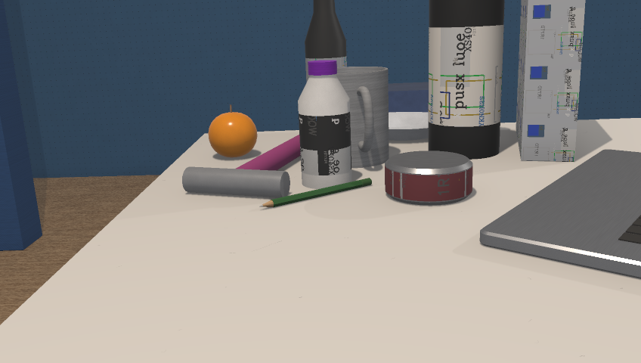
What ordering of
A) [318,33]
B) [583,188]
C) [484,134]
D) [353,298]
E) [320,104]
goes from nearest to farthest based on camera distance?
[353,298] → [583,188] → [320,104] → [484,134] → [318,33]

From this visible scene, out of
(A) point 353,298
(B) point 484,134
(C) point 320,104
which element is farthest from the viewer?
(B) point 484,134

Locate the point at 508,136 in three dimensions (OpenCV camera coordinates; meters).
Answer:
(0.263, -0.063, 0.871)

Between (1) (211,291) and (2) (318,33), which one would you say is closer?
(1) (211,291)

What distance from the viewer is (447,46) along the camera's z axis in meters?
0.72

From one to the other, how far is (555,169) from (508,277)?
0.31 metres

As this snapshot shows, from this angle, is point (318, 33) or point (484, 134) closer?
point (484, 134)

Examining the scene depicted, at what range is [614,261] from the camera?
0.42m

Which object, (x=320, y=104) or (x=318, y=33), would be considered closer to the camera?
(x=320, y=104)

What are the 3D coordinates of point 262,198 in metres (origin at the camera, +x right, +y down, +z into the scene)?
(-0.058, 0.017, 0.626)

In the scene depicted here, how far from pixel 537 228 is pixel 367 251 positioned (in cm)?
13.1

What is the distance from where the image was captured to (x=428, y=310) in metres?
0.38

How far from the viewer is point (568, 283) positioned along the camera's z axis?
16.08 inches

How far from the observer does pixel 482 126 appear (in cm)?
74.1

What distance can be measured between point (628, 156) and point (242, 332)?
510 mm

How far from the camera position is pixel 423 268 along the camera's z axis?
441 millimetres

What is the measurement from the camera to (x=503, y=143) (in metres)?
0.83

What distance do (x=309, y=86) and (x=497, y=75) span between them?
243 millimetres

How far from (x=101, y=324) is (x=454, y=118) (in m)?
0.49

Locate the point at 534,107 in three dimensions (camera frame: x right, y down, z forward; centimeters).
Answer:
(24.5, -8.5, 71.2)

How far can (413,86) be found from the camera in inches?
84.11

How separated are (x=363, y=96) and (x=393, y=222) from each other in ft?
0.64

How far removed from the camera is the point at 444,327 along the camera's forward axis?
0.36m
